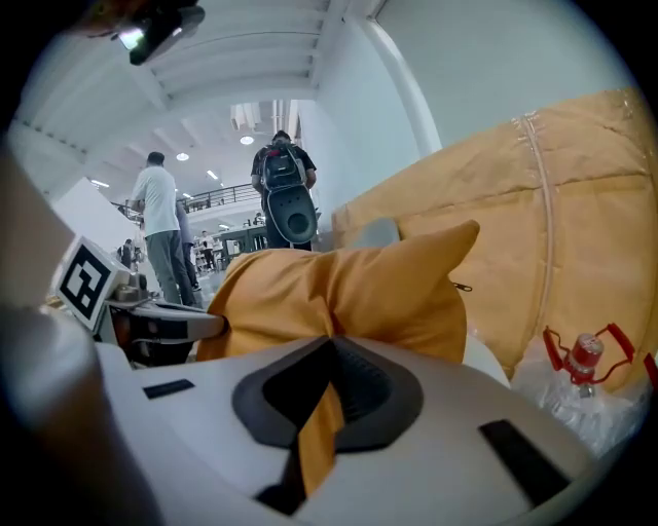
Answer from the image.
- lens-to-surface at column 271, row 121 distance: 3.742 meters
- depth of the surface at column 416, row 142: 0.559 meters
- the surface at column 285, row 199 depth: 1.086 meters
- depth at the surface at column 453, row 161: 0.402 meters
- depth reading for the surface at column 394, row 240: 0.669 meters
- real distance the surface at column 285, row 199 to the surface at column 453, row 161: 1.030 meters
